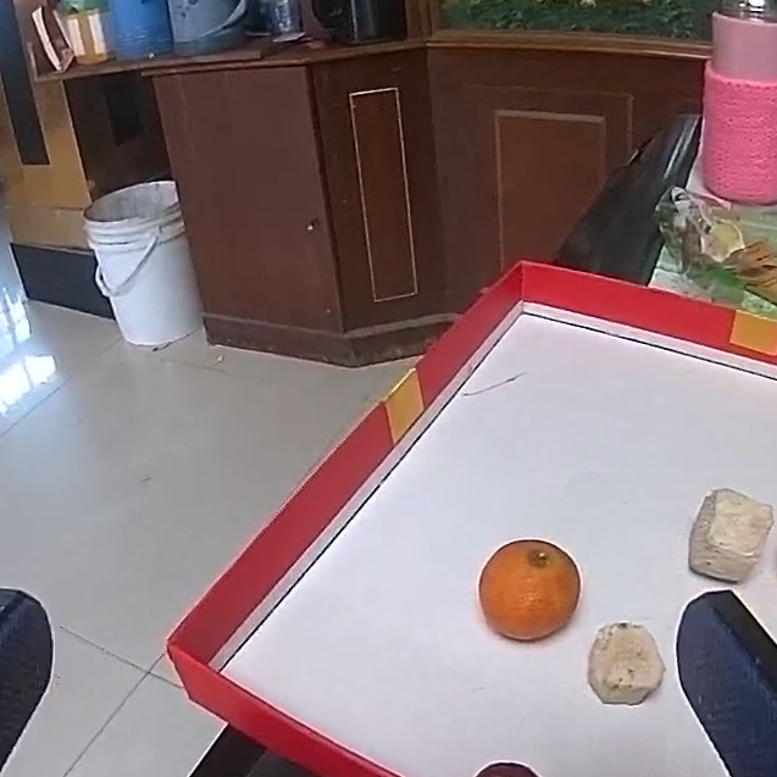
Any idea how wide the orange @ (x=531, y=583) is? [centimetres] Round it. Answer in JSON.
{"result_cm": 3}

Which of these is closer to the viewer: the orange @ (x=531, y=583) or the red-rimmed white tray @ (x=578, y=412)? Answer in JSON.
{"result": "orange"}

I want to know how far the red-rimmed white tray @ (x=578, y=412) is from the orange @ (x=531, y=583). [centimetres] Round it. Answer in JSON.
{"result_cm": 12}

